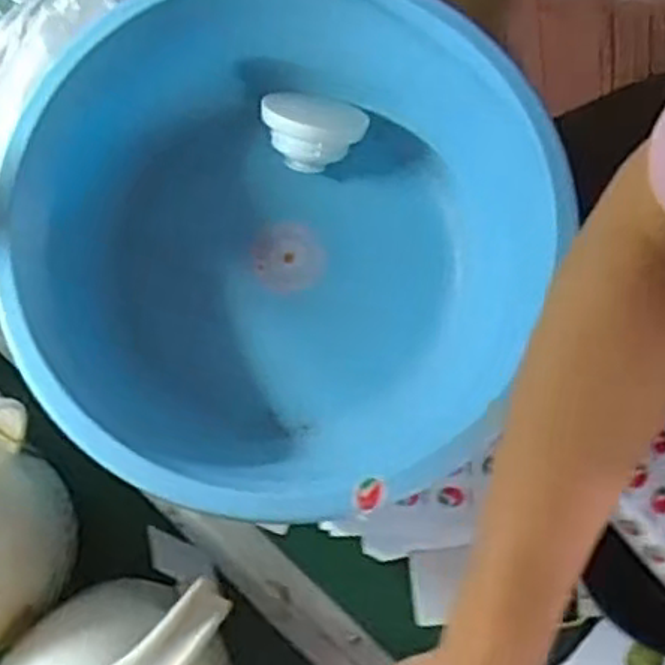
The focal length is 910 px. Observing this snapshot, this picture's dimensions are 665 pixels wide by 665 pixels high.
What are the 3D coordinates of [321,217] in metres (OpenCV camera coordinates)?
(-0.009, -0.093, 0.723)

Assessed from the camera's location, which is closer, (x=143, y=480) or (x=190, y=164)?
(x=143, y=480)

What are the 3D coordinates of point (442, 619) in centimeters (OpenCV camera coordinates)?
(7.7, 20.2, 67.5)

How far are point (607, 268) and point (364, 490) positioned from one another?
216 mm

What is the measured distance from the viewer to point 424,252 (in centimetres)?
73.0

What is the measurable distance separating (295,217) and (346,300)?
0.077 m

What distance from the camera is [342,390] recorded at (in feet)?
2.297

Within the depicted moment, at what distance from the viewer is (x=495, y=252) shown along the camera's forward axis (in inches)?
28.04

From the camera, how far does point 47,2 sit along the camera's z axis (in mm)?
687

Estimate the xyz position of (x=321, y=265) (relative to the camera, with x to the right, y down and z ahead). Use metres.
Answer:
(-0.009, -0.054, 0.724)

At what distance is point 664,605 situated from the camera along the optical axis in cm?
66.6

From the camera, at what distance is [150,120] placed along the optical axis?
704 mm

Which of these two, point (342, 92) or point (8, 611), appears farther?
point (342, 92)

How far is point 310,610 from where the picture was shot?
2.208 feet

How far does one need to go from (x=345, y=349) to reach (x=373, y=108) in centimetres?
19.3

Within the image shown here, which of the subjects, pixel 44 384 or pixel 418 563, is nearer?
pixel 44 384

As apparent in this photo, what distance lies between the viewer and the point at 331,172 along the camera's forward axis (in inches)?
28.33

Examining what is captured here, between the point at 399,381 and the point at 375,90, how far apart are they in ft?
0.746

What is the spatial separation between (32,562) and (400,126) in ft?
1.372

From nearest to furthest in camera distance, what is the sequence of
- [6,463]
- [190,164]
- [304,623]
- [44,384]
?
1. [44,384]
2. [6,463]
3. [304,623]
4. [190,164]

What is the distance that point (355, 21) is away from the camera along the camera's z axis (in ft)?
2.088

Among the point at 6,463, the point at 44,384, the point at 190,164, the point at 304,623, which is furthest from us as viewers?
the point at 190,164

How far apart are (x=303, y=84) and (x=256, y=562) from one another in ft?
1.194
